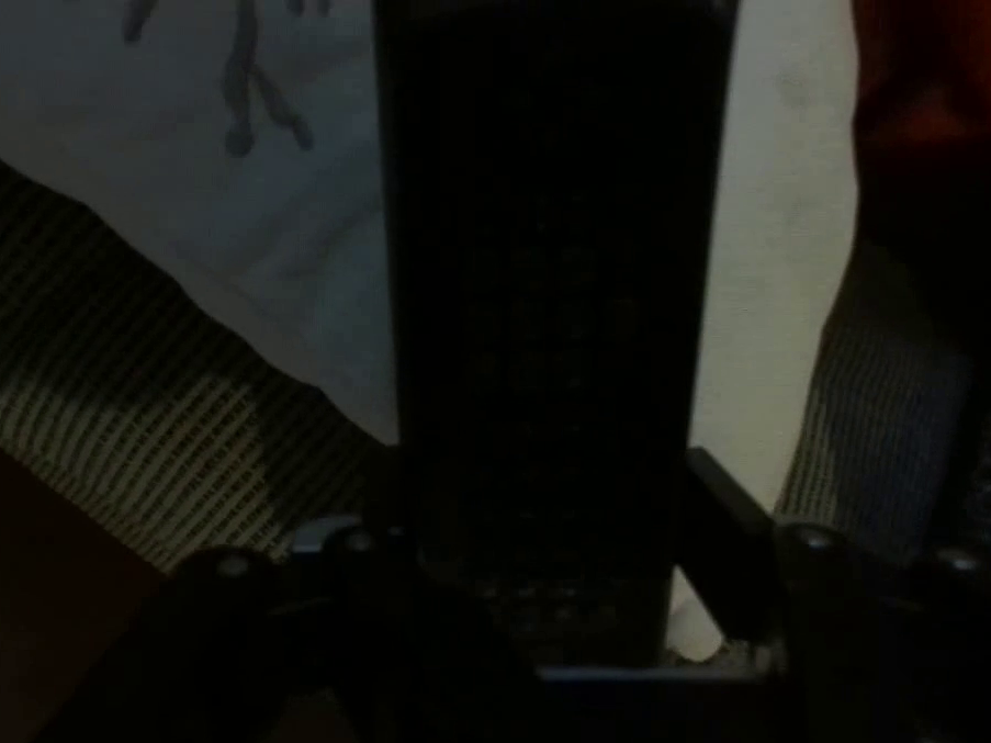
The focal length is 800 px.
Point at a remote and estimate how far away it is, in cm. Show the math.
Pixel: (553, 276)
Endpoints: (396, 333), (698, 333)
Size in the image = 698 - 396 = 302 px
Actual size ~ 4.8 cm
Depth = focal length * actual size / size in the image = 800 * 4.8 / 302 = 12.7 cm
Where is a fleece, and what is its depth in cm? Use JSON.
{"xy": [968, 67], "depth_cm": 38.6}
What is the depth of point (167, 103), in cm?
16.2
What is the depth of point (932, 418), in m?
0.46
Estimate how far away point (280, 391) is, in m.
0.23
